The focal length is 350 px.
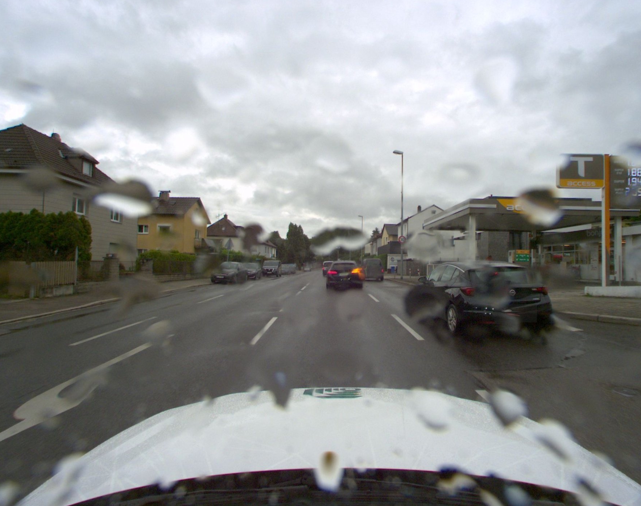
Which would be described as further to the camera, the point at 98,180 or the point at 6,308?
the point at 98,180

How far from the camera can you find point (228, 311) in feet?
33.8

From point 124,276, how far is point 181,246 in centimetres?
2151

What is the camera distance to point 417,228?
60.9 metres

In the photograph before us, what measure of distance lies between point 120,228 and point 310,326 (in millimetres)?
24761

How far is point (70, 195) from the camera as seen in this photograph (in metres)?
21.9

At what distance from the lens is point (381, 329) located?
7370 millimetres

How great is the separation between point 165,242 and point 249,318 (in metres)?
35.7

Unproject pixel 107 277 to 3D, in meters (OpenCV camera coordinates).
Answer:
(-9.74, 1.15, 16.30)

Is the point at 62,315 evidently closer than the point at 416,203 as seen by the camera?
Yes

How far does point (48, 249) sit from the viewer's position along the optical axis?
1459cm

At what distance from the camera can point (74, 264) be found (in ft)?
46.5

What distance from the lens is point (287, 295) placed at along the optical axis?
1498 centimetres

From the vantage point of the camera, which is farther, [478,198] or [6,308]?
[478,198]

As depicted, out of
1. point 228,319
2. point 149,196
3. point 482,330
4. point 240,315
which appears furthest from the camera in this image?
point 149,196

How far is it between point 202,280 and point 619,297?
2325 centimetres

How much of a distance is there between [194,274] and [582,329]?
2451 cm

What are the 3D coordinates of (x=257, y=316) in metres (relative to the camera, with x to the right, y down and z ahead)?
(-1.68, 1.67, 9.40)

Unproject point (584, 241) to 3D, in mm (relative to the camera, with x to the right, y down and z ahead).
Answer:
(19959, -828, 26124)

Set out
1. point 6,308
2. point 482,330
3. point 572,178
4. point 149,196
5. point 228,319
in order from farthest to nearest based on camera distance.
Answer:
point 149,196 → point 572,178 → point 6,308 → point 228,319 → point 482,330

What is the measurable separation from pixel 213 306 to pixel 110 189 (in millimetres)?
18644

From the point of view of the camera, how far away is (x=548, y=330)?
5.97 m

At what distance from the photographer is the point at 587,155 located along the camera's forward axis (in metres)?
12.5
